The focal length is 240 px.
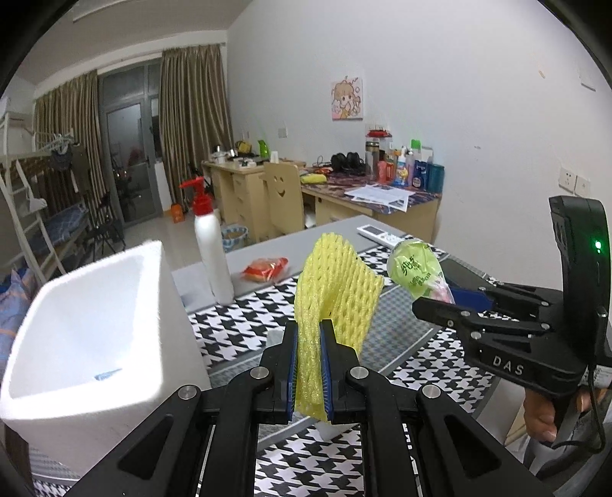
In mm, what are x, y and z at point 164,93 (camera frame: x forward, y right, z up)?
(2260, -2111, 2544)

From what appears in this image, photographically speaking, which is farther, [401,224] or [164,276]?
[401,224]

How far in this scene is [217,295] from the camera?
35.2cm

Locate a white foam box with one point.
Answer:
[92, 329]

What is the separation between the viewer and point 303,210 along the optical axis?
1124 mm

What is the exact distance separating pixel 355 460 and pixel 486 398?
17.7 cm

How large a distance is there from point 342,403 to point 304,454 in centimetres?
17.3

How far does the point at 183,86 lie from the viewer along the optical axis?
7.780 feet

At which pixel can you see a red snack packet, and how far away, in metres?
(266, 268), 0.416 metres

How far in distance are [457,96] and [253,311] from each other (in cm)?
124.7

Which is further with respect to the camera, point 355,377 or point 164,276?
point 164,276

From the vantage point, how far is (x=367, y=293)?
0.162m

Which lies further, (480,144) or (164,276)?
(480,144)

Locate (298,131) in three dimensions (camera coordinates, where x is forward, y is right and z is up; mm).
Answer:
(1847, -88, 1197)

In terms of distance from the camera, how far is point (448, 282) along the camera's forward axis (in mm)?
391

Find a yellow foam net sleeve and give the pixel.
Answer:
(337,291)

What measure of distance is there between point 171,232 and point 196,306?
2.754 metres

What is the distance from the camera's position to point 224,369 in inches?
10.24

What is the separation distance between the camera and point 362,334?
148mm

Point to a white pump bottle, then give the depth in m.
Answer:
(210,249), 0.310 m

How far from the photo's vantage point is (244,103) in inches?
98.48
